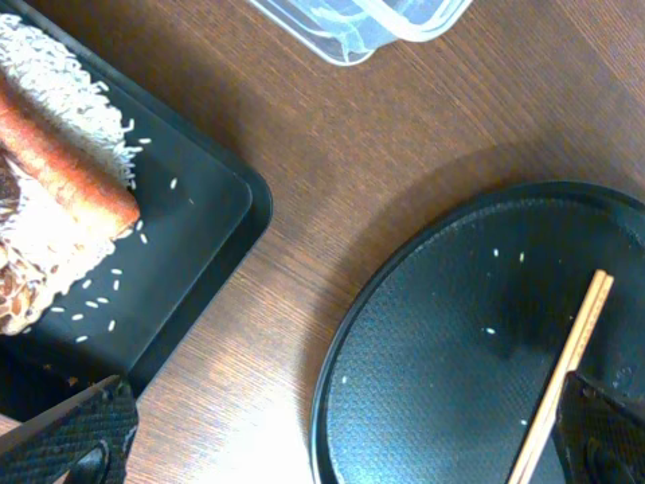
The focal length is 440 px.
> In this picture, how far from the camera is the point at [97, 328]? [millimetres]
about 283 mm
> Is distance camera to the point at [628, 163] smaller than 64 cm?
yes
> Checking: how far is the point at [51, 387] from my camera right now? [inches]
about 11.0 in
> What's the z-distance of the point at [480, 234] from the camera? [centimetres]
about 31.8 cm
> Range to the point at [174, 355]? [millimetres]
about 298 mm
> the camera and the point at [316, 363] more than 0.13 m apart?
yes
